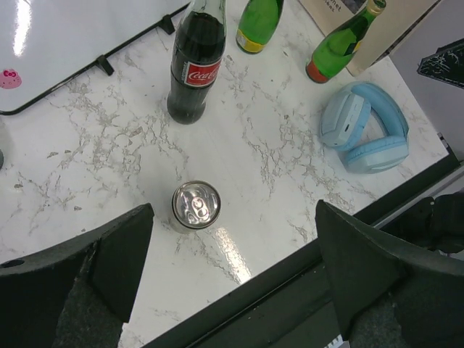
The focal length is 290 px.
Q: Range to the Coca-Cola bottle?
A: 313 mm.
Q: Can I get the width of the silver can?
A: 55 mm.
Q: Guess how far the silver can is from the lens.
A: 318 mm.
